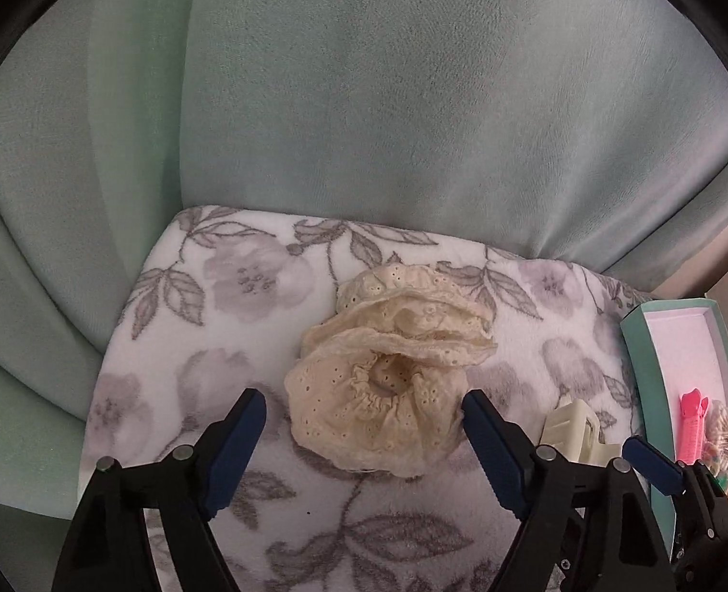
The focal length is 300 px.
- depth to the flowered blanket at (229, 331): 15.1 cm
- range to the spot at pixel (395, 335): 11.4 cm
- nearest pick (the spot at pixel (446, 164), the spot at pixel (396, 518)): the spot at pixel (396, 518)
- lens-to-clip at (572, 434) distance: 11.3 cm
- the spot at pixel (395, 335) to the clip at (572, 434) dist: 11.1 cm
